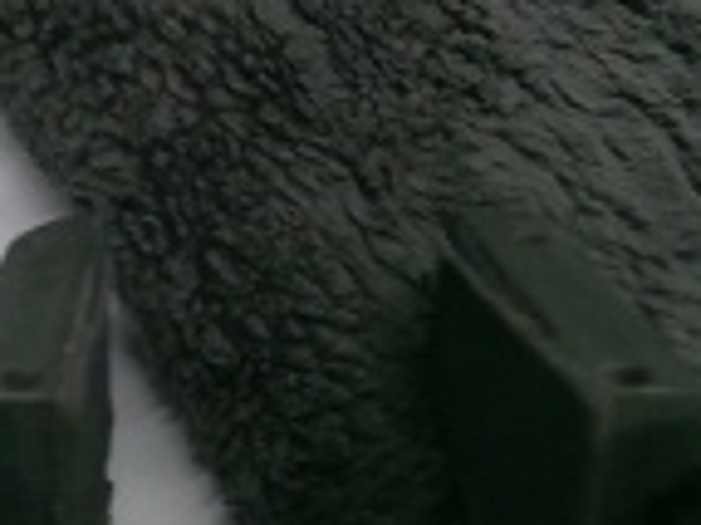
Subtracting the depth of the surface at x=66, y=237 from that of the towel at x=693, y=71 gives 2.7 cm.
In camera coordinates, the surface at x=384, y=130 has a depth of 10.2 cm.
As far as I can tell, the surface at x=144, y=287 is 9.2 cm from the camera.
The distance between the lens and the surface at x=433, y=90 is 10.5 cm.
The surface at x=649, y=453 lies at roughly 7.3 cm from the camera.
The towel at x=693, y=71 and the surface at x=232, y=498 sit about 6.5 cm from each other.
Straight-line distance, the surface at x=649, y=453 to the surface at x=370, y=2: 5.4 cm.
